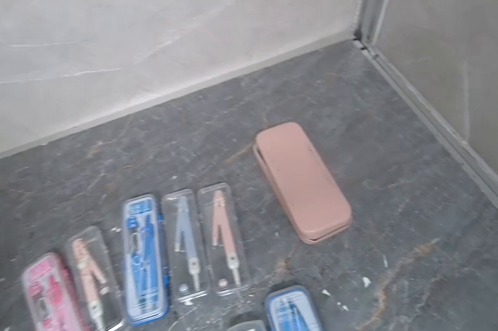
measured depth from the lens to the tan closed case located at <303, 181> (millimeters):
382
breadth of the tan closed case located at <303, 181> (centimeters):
8
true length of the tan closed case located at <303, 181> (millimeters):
174
